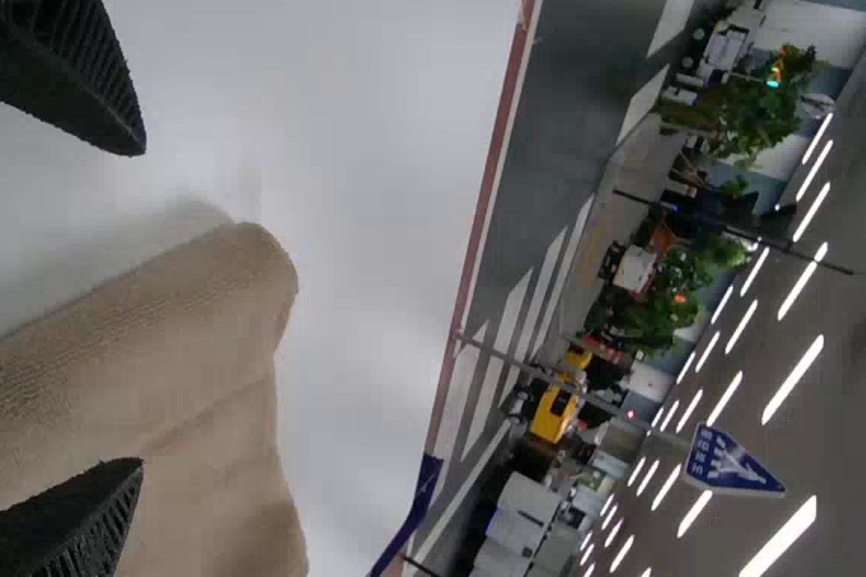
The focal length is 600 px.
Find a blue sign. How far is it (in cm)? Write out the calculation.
Location: (720, 465)
Edges: (690, 451), (784, 485)
Apparent size = √((784 − 690)² + (485 − 451)²) = 100 px
True size ≈ 50.2 cm
Depth = focal length × true size ÷ apparent size = 600 × 50.2 ÷ 100 = 301.2 cm
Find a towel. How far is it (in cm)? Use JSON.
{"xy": [151, 370], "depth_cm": 28.9}
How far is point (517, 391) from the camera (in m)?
7.46
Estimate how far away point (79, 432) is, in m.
0.27
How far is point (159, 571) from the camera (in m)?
0.38
